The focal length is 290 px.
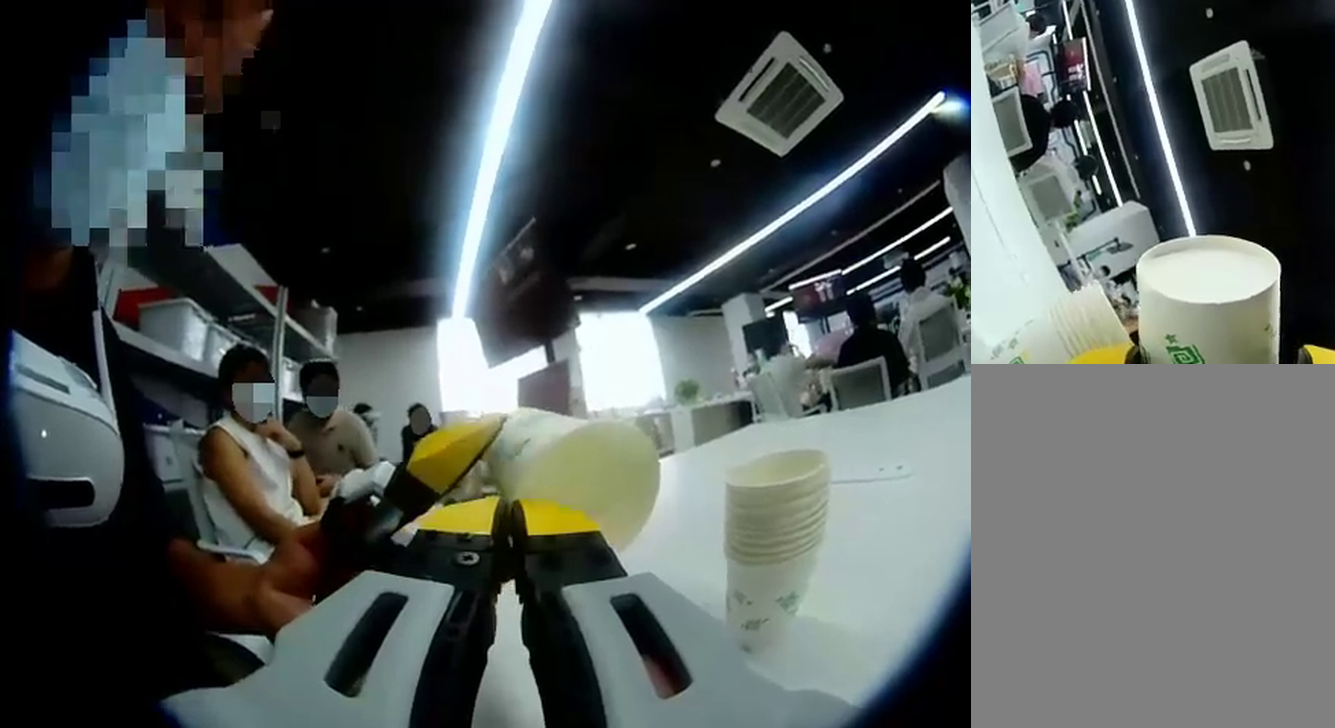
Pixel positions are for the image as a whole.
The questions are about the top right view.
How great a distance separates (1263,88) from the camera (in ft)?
7.223

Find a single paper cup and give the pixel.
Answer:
[1208, 341]

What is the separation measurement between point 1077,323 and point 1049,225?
2.730 m

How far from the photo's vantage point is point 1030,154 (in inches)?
83.06

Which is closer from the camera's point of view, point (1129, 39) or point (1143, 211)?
point (1129, 39)

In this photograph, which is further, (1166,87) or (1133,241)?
(1133,241)

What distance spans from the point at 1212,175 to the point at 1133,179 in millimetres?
3006

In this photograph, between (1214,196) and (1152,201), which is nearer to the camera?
(1214,196)

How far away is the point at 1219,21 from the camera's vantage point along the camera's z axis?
2496 mm

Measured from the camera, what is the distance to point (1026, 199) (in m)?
2.351

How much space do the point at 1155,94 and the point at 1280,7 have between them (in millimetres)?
2454

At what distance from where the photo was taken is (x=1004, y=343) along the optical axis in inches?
7.37

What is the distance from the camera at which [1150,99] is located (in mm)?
4174

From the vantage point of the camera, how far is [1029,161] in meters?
2.131

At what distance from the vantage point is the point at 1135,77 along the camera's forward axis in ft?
15.501

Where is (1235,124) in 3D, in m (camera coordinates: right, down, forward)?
(0.743, -0.547, 2.602)

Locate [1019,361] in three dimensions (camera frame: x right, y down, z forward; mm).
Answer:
(-110, 126, 173)

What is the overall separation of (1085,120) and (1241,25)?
5.276m
